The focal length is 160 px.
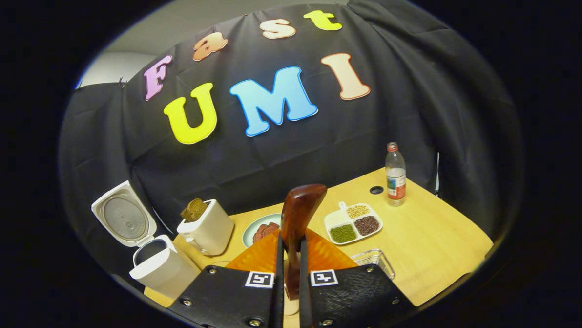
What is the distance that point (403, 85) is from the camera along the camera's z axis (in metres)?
0.526

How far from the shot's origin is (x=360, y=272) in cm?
6.0

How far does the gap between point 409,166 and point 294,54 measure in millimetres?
864

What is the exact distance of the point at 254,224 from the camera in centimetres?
56.6

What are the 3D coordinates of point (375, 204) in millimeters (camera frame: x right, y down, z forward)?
(285, 154, 462)

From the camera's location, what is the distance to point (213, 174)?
0.742 meters

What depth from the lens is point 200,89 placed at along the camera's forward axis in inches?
24.55

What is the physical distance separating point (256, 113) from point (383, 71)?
0.691 m

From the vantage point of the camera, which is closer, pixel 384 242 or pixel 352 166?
pixel 384 242

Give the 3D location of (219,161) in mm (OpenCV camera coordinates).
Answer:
(-356, -13, 726)

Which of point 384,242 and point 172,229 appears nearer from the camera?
point 384,242

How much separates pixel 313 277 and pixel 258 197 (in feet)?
2.467

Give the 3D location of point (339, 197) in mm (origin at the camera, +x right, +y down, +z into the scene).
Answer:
(189, 150, 586)

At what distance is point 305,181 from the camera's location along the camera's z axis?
0.758 metres

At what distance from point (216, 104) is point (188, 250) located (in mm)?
790

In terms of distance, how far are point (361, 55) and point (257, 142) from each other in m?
0.758

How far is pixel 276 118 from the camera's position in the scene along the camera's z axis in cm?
67.6

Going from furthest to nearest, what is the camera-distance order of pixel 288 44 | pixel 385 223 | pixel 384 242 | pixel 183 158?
pixel 183 158, pixel 288 44, pixel 385 223, pixel 384 242

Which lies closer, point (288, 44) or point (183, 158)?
point (288, 44)

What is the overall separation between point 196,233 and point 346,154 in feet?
2.395

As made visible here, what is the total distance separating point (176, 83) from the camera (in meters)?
0.596

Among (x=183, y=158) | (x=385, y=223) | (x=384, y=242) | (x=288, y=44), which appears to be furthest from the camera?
(x=183, y=158)

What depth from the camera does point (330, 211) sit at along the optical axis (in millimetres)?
527
